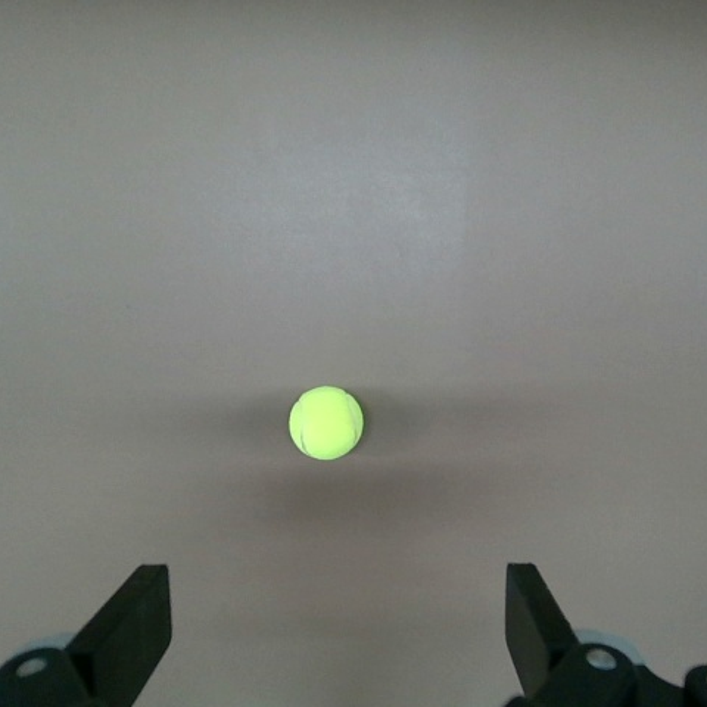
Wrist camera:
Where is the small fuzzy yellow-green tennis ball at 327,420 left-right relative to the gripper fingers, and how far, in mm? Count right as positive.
-30
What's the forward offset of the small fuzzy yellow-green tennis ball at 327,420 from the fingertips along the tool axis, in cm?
31.0
